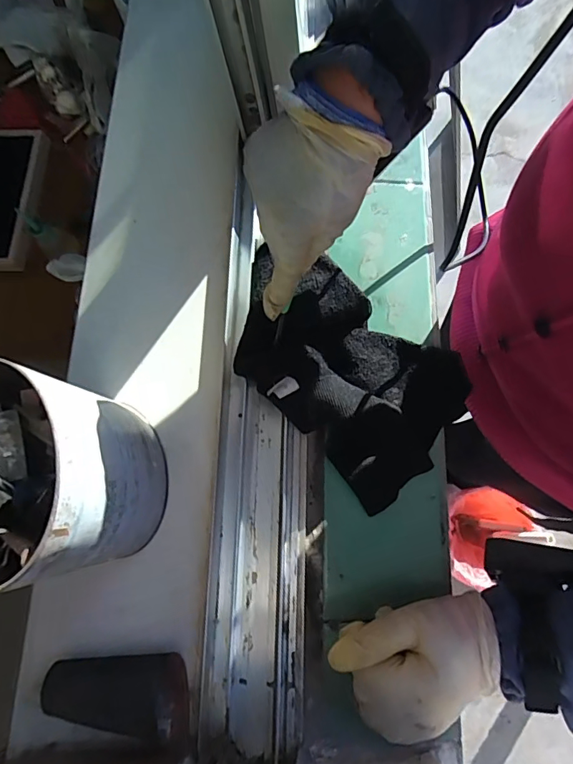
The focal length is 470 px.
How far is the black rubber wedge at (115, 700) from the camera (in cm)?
31.9
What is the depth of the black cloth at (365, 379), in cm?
39.3
